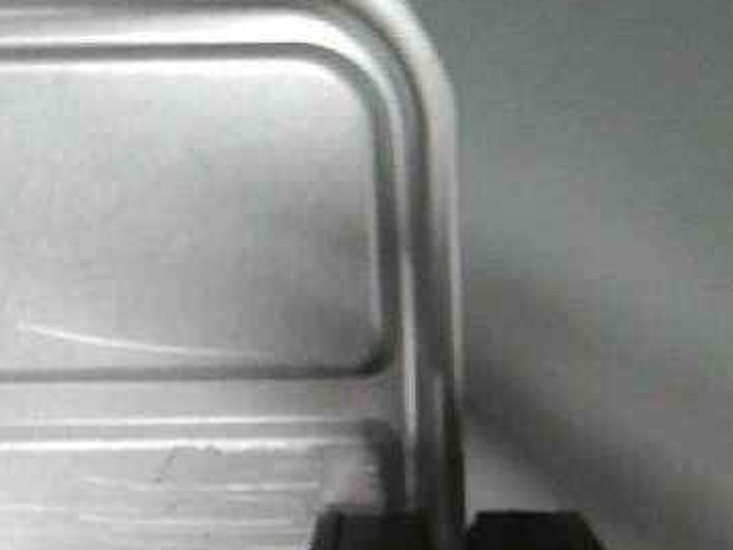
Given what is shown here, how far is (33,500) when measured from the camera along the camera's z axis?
12.9 centimetres

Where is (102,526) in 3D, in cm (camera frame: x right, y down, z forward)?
(-3.3, 3.2, 12.9)

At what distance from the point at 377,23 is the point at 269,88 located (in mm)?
15

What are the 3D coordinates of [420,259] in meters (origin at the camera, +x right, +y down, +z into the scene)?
(0.006, -0.002, 0.118)

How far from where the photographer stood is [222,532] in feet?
0.42

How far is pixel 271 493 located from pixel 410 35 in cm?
5.9

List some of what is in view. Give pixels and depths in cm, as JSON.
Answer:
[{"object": "silver tray", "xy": [94, 263], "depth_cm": 12.3}]

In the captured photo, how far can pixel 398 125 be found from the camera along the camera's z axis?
0.12 meters

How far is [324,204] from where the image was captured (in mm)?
118

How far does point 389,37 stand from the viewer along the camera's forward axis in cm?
11.1

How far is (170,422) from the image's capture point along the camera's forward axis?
0.13 meters

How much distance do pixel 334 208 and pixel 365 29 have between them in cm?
2.1

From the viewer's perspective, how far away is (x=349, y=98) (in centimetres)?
11.6

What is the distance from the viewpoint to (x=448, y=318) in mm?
120

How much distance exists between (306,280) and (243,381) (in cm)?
1.5
